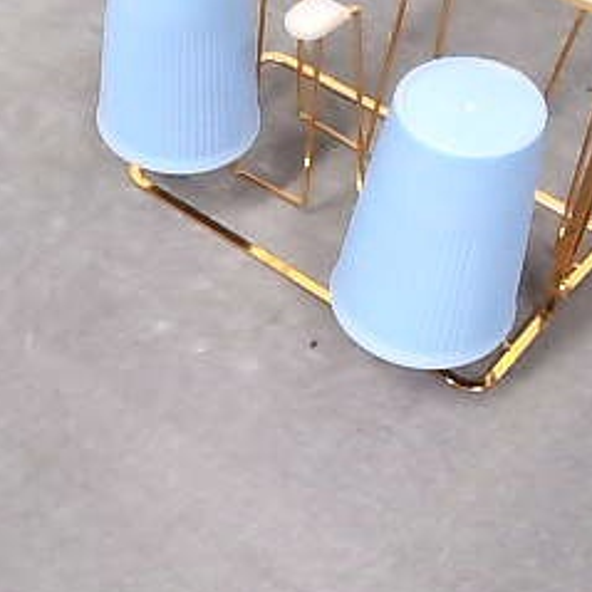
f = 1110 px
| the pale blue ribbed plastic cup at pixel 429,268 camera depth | 0.436 m |
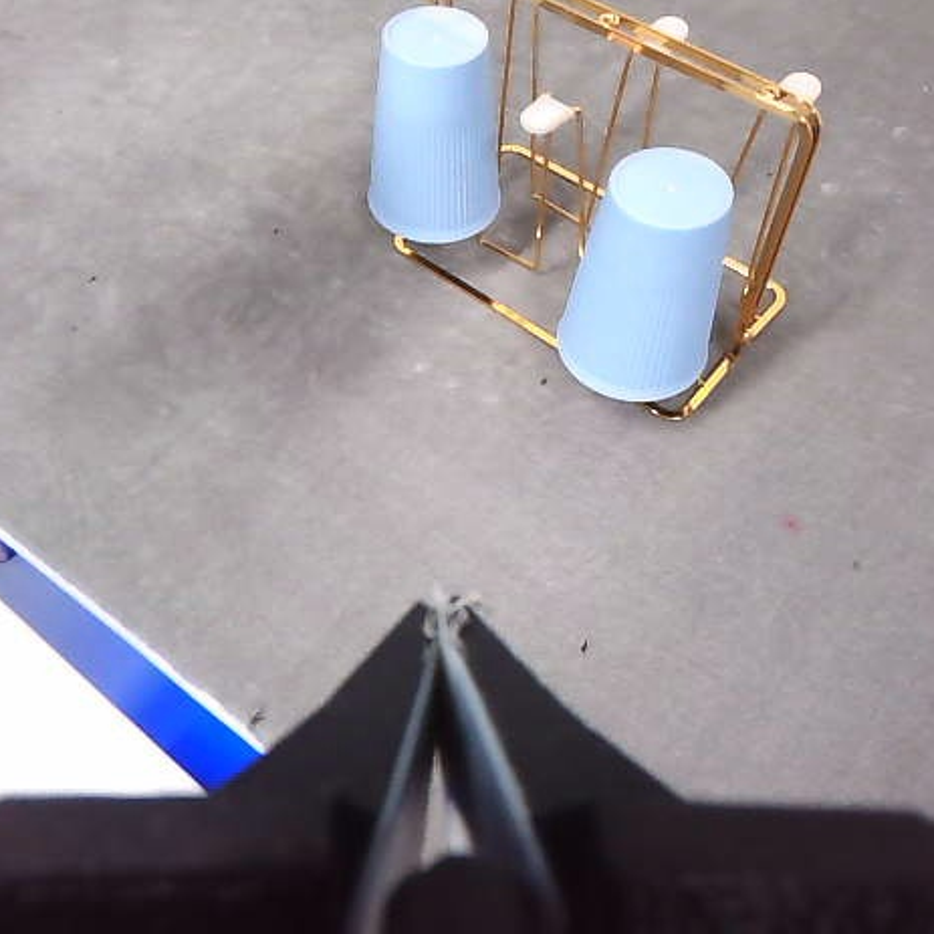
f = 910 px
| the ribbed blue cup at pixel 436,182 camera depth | 0.497 m |
